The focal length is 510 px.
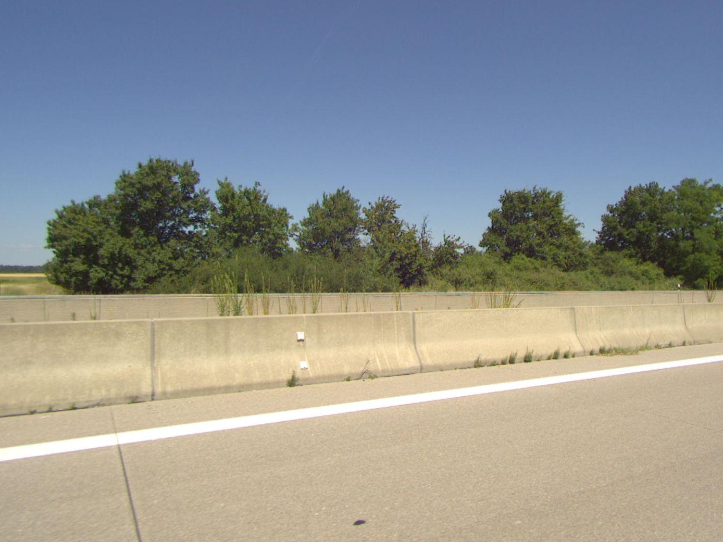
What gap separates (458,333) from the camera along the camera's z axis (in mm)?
7836

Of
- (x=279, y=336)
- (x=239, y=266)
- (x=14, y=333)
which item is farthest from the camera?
(x=239, y=266)

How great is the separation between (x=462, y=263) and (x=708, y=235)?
30.2 m

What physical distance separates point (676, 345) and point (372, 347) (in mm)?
6674

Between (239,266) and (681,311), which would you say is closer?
(681,311)

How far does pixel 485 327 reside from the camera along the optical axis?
814cm

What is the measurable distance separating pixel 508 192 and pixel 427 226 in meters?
13.5

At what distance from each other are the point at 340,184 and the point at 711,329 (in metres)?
35.2

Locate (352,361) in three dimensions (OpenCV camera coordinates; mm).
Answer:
(-119, 1152, 6876)

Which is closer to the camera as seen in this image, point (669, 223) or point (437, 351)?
point (437, 351)

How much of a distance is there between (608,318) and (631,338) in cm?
62

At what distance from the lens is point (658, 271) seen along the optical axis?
5285 centimetres

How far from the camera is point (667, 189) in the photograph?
204 feet

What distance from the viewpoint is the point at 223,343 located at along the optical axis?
6140mm

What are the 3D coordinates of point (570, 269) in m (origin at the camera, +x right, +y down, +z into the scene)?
(19.47, -0.16, 47.25)

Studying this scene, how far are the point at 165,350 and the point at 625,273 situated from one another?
5283cm

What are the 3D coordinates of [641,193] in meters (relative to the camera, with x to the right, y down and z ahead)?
(32.04, -8.48, 57.61)

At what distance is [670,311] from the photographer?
10650mm

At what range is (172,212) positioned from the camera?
104 ft

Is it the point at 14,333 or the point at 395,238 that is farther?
the point at 395,238

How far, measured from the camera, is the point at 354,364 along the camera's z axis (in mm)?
6782

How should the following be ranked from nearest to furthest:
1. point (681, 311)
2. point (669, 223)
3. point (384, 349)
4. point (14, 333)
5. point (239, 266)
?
1. point (14, 333)
2. point (384, 349)
3. point (681, 311)
4. point (239, 266)
5. point (669, 223)

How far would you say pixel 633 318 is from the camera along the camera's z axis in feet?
33.0
